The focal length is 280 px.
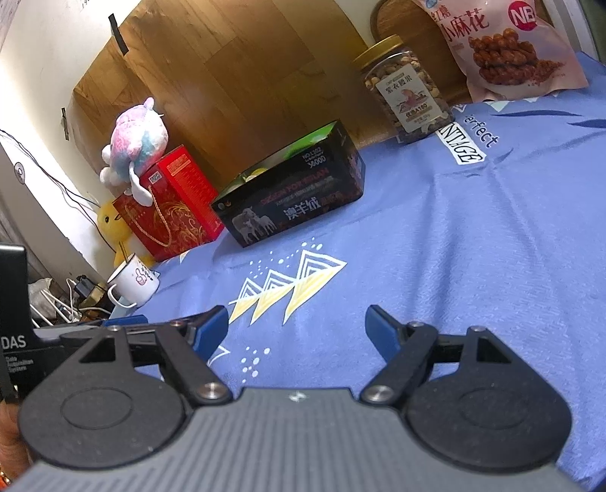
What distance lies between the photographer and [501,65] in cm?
24.7

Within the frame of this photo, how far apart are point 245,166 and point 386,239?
1.371 ft

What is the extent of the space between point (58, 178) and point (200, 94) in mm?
621

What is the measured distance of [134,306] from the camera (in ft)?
1.639

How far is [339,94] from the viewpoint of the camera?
0.449m

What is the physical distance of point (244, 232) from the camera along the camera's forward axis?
0.406 meters

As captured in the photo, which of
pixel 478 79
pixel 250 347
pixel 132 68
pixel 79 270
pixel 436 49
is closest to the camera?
pixel 250 347

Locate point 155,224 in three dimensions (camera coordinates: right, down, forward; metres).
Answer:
(-0.302, -0.041, 0.558)

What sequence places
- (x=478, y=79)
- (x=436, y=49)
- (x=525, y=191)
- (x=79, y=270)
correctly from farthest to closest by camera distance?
(x=79, y=270) > (x=436, y=49) > (x=478, y=79) > (x=525, y=191)

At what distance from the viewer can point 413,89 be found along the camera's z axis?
32.8 centimetres

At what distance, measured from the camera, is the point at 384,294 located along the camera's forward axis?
0.646 ft

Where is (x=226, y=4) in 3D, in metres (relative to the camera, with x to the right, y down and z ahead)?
(-0.122, -0.426, 0.358)

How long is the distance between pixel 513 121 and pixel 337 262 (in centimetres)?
26.8

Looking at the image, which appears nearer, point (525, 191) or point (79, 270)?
point (525, 191)

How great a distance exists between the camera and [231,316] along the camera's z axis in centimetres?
29.5

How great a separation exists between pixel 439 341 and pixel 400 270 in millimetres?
125

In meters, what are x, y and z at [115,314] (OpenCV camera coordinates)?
(-0.438, 0.175, 0.572)

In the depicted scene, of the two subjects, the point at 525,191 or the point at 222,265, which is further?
the point at 222,265

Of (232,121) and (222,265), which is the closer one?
(222,265)

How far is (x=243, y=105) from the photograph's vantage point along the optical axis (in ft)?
1.609

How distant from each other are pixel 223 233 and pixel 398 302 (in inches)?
17.28

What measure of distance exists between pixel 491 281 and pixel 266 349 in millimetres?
180

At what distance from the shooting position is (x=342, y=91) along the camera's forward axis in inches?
17.46
